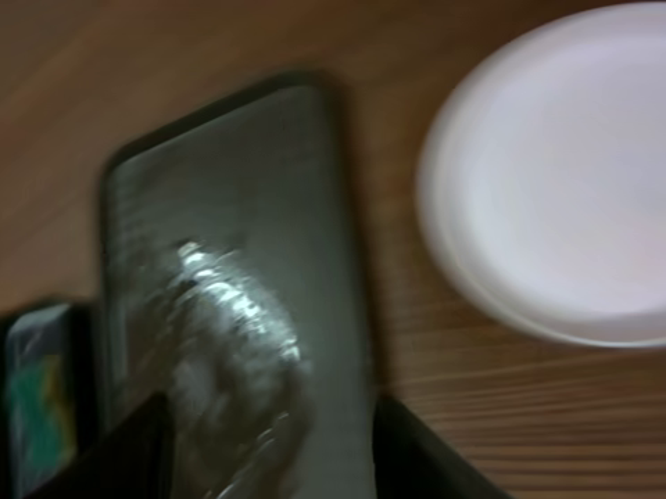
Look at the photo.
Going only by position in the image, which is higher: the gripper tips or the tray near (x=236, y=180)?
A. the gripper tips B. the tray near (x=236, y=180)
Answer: B.
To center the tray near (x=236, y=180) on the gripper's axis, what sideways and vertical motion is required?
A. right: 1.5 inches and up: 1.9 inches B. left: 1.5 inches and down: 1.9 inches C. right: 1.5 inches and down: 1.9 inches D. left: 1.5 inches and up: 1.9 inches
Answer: B.
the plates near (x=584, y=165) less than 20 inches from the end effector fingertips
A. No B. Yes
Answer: B.
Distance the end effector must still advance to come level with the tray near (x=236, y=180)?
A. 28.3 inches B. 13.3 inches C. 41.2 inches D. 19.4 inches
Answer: B.
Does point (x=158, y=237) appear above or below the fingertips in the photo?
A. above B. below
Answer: A.
